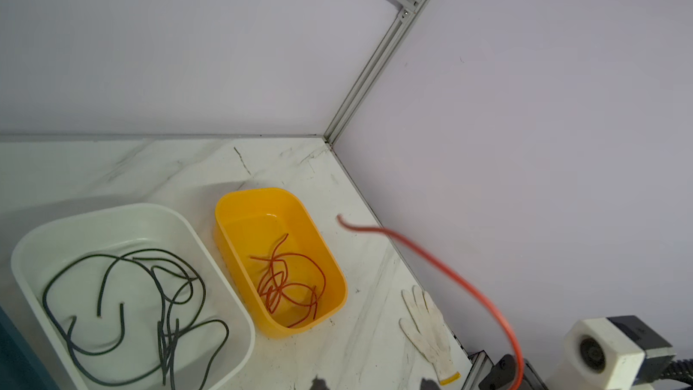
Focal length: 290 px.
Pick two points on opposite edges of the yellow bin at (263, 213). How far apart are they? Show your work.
Real size ≈ 25.1 cm
Edge pixels: (244, 190), (312, 326)
Size in pixels = √((312 − 244)² + (326 − 190)²) = 152 px
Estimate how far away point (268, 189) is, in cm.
52.7
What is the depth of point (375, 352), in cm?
56.7
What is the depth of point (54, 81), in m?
0.39
